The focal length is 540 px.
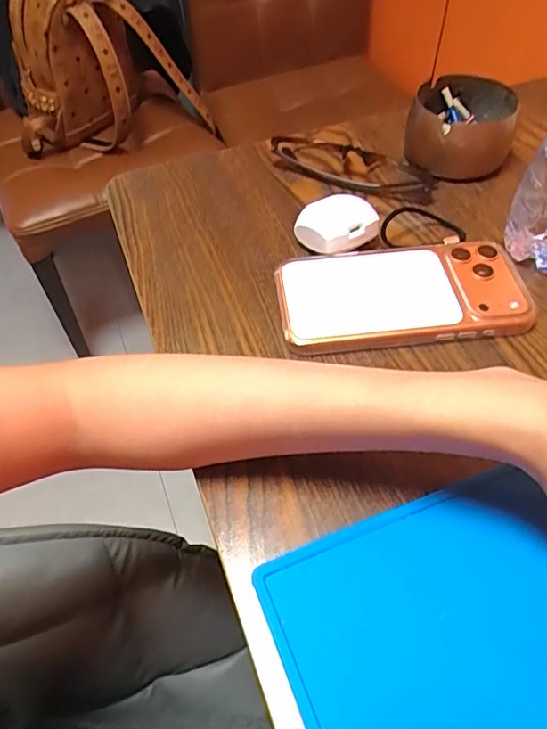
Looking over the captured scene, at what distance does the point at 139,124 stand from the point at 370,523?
1.043 metres

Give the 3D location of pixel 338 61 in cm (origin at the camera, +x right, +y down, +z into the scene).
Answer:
(16.1, -75.4, 134.7)

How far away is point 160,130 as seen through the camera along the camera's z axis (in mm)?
1132

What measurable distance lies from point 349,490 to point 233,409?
0.083m

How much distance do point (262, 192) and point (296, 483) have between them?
265mm

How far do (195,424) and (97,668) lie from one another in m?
0.334

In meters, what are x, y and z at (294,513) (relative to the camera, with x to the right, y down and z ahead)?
(0.011, 0.078, 0.284)

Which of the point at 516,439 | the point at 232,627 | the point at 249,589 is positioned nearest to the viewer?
the point at 516,439

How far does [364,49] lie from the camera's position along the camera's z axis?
4.430 ft

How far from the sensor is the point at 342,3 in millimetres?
1247

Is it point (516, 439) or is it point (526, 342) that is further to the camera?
point (526, 342)

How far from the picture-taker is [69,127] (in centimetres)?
104.6

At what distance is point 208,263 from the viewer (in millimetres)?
406

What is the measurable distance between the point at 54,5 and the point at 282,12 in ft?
1.611

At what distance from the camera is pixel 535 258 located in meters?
0.389

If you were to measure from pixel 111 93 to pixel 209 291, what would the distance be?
759 mm

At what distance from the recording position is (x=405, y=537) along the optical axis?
276mm

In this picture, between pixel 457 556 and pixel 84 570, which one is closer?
pixel 457 556

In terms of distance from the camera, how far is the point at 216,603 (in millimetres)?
495

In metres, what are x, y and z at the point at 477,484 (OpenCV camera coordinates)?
(0.109, 0.064, 0.289)

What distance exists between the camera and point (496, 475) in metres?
0.293

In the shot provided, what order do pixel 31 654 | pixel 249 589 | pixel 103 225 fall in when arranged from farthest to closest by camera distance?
pixel 103 225 > pixel 31 654 > pixel 249 589

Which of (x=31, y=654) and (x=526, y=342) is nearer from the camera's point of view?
(x=526, y=342)
